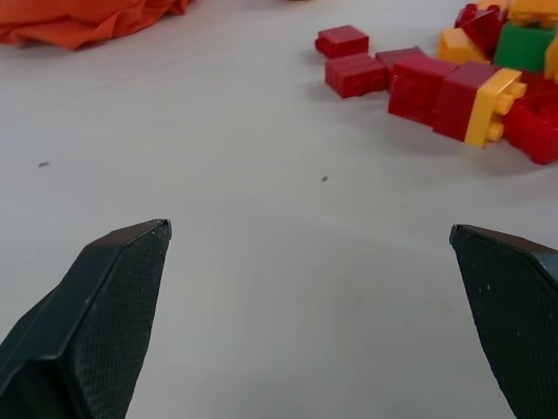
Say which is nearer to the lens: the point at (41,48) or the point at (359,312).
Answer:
the point at (359,312)
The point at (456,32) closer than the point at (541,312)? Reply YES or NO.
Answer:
NO
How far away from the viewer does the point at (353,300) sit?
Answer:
0.146 meters
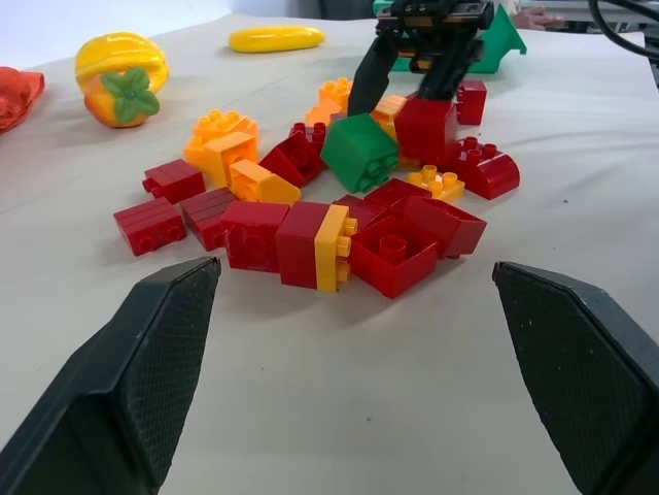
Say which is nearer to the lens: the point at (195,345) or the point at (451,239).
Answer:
the point at (195,345)
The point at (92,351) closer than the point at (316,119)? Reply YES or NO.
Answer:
YES
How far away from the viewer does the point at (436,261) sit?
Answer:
0.201 meters
